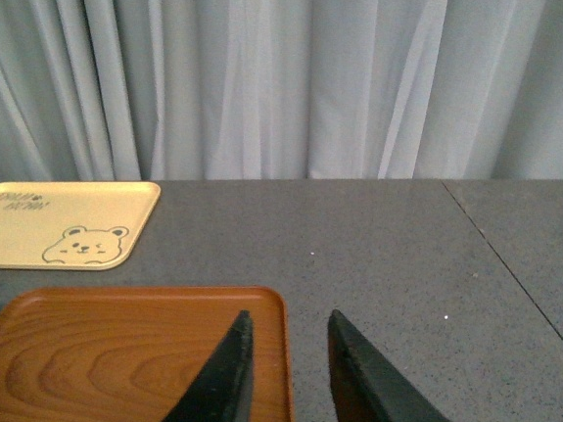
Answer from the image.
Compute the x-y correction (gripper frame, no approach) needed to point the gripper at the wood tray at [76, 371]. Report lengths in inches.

Left by 7.1 inches / down by 8.9 inches.

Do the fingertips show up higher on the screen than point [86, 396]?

Yes.

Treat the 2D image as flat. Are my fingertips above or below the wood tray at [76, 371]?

Above.

